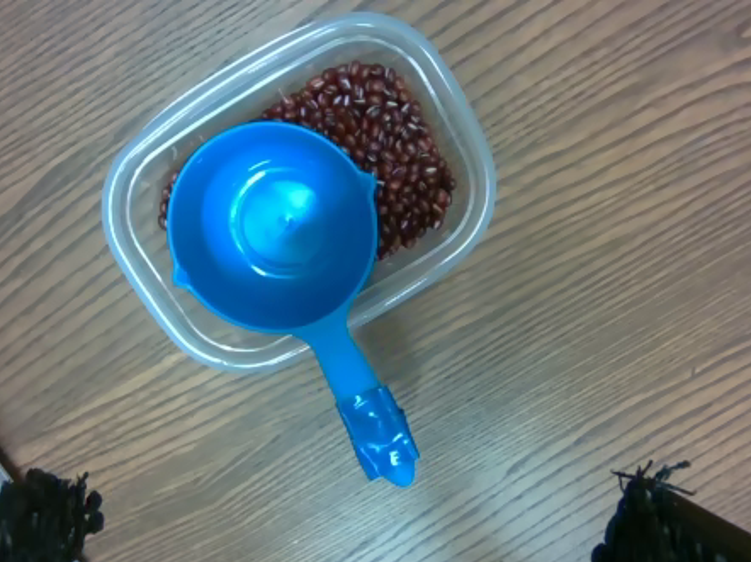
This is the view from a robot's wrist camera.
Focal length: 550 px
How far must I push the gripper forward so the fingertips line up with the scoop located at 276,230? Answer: 188 millimetres
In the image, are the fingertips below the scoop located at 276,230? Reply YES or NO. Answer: YES
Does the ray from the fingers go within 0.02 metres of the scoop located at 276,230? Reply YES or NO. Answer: NO
